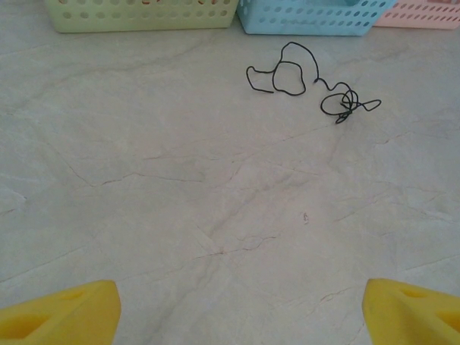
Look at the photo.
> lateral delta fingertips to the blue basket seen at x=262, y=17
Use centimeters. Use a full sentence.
For the fingers to line up with the blue basket seen at x=262, y=17, the hand should shift 2.8 centimeters right.
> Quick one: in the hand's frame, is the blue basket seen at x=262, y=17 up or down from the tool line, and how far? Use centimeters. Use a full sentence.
In the gripper's frame, the vertical correction needed to align with the blue basket seen at x=262, y=17 is 9.5 centimeters up.
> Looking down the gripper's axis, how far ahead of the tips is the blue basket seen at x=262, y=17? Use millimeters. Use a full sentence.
Only counting the approach direction, the blue basket seen at x=262, y=17 is forward of the fingertip plane by 325 millimeters.
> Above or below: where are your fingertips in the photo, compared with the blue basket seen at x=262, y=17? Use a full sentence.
The fingertips appear below the blue basket seen at x=262, y=17 in the photo.
